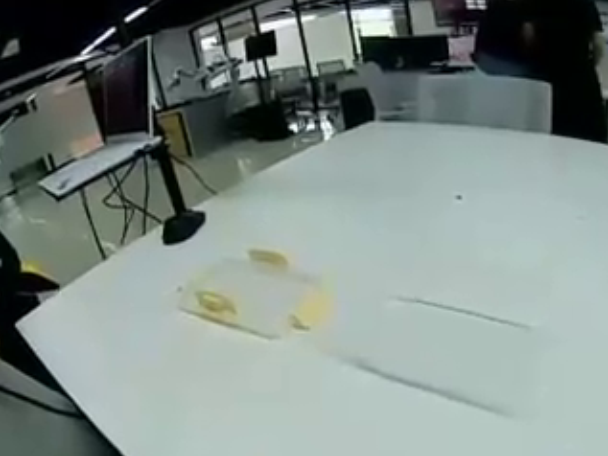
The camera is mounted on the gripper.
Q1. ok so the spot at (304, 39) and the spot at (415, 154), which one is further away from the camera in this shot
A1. The spot at (304, 39).

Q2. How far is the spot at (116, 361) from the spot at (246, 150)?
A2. 455.7cm.

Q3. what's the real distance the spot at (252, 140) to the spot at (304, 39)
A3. 171.1cm.

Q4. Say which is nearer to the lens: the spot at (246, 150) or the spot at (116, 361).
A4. The spot at (116, 361).

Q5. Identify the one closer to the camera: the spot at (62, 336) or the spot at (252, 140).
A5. The spot at (62, 336).

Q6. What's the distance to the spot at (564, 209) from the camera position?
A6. 54.2cm.

